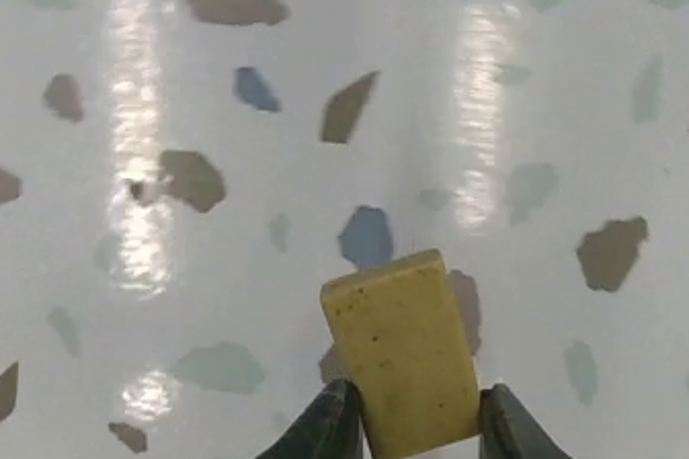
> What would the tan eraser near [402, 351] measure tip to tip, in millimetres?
Roughly 33 mm.
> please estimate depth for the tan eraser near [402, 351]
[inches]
It's 5.4 in away.
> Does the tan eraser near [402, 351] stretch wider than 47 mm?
no
